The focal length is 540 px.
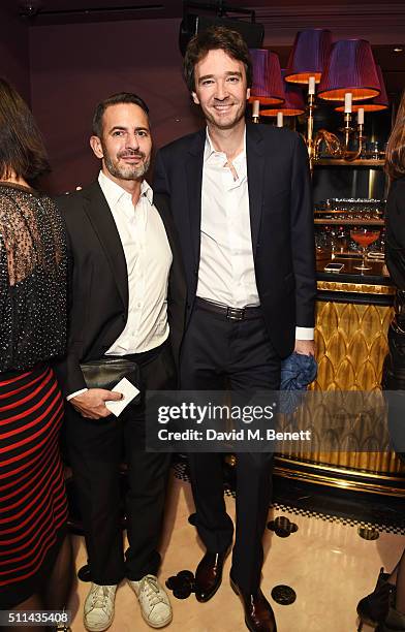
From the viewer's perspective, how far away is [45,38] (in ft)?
21.1

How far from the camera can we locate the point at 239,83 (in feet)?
6.19

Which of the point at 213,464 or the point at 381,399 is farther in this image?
the point at 381,399

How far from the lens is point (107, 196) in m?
1.80

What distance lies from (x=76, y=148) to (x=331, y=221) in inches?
131

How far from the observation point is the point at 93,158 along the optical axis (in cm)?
651

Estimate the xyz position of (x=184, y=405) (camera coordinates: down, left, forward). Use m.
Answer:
(0.36, 0.07, 2.17)

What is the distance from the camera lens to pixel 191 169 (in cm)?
199

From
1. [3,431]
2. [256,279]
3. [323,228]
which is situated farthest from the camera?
[323,228]

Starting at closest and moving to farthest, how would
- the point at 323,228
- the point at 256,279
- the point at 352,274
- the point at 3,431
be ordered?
the point at 3,431 < the point at 256,279 < the point at 352,274 < the point at 323,228

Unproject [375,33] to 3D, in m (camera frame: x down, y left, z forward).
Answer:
(-2.94, -1.80, 5.63)

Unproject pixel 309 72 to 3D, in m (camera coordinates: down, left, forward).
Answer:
(-1.54, -0.68, 3.44)

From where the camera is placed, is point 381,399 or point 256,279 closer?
point 256,279

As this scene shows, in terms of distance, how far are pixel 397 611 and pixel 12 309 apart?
146cm

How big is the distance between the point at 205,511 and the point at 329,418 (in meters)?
0.87

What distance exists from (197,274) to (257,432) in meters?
0.64

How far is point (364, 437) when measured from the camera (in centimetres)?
270

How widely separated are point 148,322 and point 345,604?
1.32 metres

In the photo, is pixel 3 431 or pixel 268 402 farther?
pixel 268 402

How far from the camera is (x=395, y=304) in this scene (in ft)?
5.48

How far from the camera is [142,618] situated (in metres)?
1.98

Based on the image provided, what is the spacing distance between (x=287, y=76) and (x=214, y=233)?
2.18 m

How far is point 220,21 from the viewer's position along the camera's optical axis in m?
3.73
